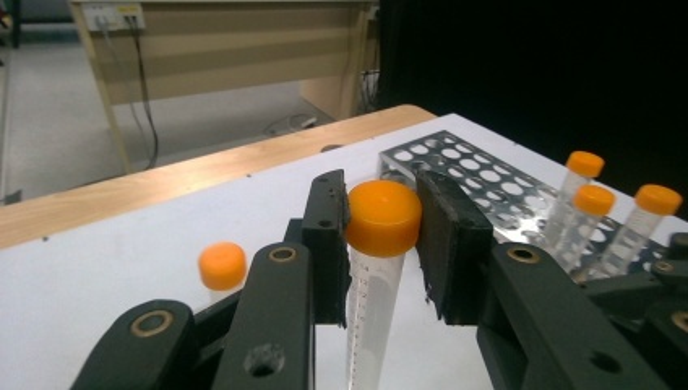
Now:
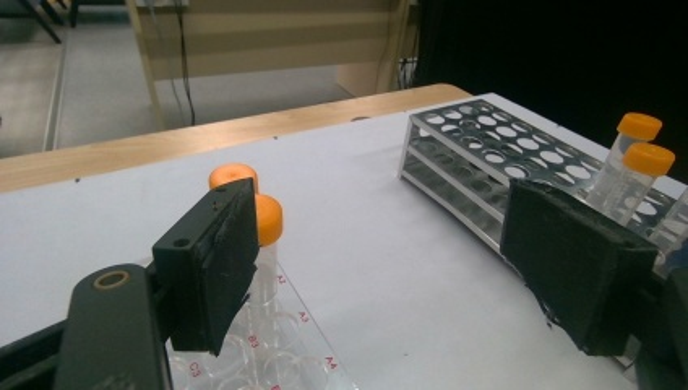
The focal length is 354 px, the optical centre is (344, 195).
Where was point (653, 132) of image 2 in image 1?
[596, 170]
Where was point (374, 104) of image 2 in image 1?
[342, 131]
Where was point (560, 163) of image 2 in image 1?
[520, 194]
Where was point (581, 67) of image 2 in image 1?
[532, 78]
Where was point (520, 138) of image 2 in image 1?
[482, 171]
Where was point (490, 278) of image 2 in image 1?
hidden
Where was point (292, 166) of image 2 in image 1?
[268, 205]
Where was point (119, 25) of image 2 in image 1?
[68, 44]
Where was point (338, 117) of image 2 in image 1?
[308, 147]
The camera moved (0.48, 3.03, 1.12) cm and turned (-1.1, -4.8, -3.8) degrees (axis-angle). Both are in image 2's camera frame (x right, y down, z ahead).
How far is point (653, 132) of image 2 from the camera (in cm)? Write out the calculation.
Match in image 1: (596, 170)
Lens distortion: small
Without the rotation = (596, 170) rotated by (1.1, 4.8, 3.8) degrees = (645, 180)
Shift in y = 180 − 132 = 48 px
Pixels from centre = 180 − 195 = -15 px
Depth = (focal length × move down − pixels from centre × move ahead) / shift = (354 × 3.03 − (-15) × 1.12) / 48 = (1072.62 − (-16.8)) / 48 = 1089.42 / 48 = 22.7 cm
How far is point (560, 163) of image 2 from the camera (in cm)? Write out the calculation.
Match in image 1: (520, 194)
Lens distortion: small
Without the rotation = (520, 194) rotated by (1.1, 4.8, 3.8) degrees = (559, 200)
Shift in y = 200 − 163 = 37 px
Pixels from centre = 200 − 195 = 5 px
Depth = (focal length × move down − pixels from centre × move ahead) / shift = (354 × 3.03 − 5 × 1.12) / 37 = (1072.62 − 5.6) / 37 = 1067.02 / 37 = 28.8 cm
